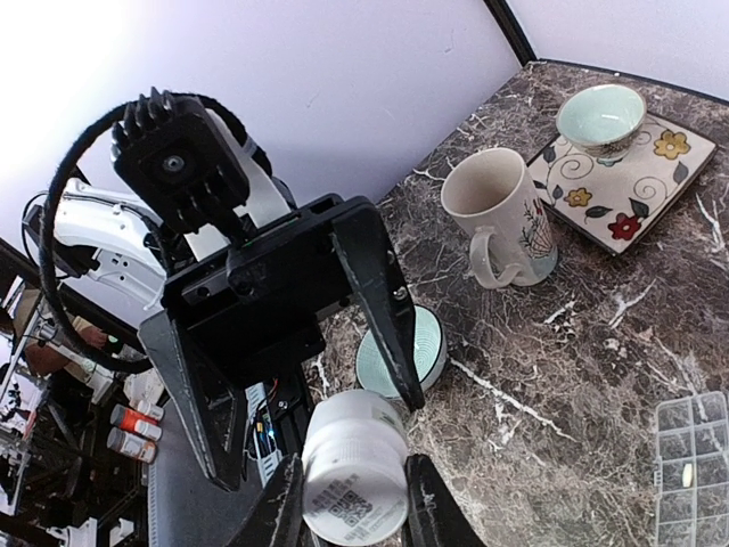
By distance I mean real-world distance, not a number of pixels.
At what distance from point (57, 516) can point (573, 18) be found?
3.951m

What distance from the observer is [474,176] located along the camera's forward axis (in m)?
0.386

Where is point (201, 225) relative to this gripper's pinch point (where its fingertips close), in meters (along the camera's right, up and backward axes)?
(-0.059, 0.071, -0.048)

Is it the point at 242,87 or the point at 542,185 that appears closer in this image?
the point at 542,185

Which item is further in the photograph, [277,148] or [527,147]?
[277,148]

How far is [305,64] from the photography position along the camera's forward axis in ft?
1.960

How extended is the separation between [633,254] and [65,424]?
391.3cm

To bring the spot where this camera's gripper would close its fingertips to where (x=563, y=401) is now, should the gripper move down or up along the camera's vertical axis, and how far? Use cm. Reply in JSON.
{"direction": "down", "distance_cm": 6.7}

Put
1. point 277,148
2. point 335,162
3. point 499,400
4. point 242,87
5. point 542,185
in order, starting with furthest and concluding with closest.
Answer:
point 335,162 > point 277,148 > point 242,87 > point 542,185 > point 499,400

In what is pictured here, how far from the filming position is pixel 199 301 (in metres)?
0.176

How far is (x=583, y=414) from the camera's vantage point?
0.978ft

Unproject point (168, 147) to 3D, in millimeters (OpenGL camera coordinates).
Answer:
(-60, 41, -112)

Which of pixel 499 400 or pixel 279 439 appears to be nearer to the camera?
pixel 499 400

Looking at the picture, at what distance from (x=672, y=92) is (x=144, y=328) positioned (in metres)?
0.664

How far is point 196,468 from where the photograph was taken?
618mm

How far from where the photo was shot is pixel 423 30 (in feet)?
2.048

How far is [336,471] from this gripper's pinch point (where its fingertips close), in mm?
19

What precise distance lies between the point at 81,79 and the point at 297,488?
27.31 inches

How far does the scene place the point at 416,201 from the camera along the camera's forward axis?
64.2cm

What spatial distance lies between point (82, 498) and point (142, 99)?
288.1 centimetres

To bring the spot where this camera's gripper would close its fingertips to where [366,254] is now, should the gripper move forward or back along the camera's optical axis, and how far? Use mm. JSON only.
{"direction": "forward", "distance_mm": 62}

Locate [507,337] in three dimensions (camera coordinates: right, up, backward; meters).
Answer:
(0.166, -0.069, -0.398)

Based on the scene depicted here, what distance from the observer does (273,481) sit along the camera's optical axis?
0.256ft

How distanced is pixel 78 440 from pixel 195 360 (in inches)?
151.76

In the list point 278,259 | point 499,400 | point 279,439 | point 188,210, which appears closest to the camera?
point 188,210

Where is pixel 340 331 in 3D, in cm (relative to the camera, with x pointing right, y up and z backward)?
(-2.1, -8.5, -58.4)

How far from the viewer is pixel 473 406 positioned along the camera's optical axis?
1.249 ft
